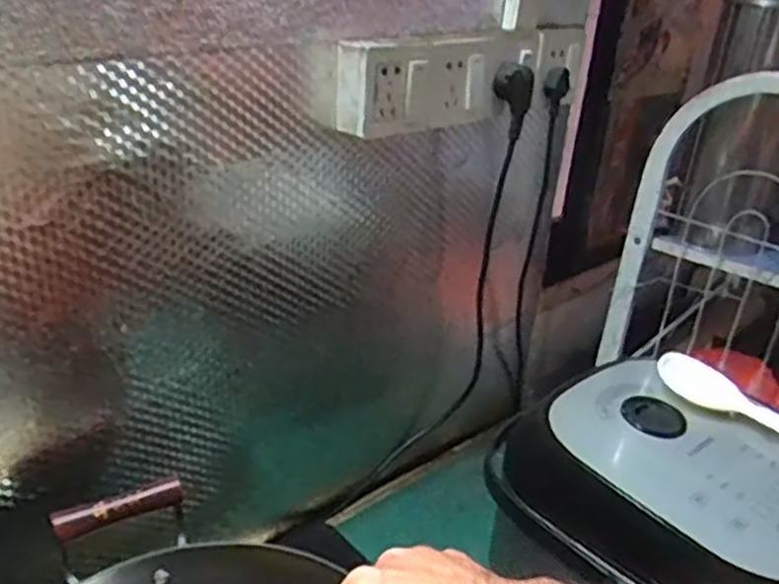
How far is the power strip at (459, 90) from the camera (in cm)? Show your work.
Edges: (336, 91), (578, 74)
Physical span: about 26.4 cm
Span in pixels = sqrt((578 - 336)^2 + (91 - 74)^2) = 243 px
Focal length: about 740 px
Depth = focal length * physical span / span in pixels = 740 * 26.4 / 243 = 80.4 cm
